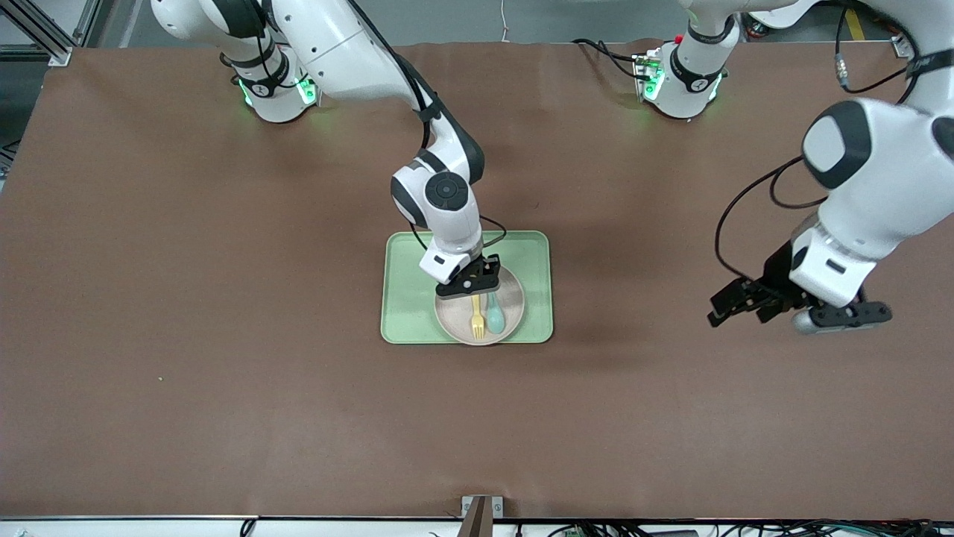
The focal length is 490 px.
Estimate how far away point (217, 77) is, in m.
1.362
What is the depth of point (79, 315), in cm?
112.0
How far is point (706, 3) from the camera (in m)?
0.966
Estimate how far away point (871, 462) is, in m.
0.978
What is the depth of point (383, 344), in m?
1.099
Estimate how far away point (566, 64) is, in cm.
136.1
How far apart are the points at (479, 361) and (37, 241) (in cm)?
110.7
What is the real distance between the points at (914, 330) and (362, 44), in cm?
126.3
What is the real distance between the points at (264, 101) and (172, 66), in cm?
37.1
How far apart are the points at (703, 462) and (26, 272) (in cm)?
157.5
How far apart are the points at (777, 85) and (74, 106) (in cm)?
190.2
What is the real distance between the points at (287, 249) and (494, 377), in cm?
58.1
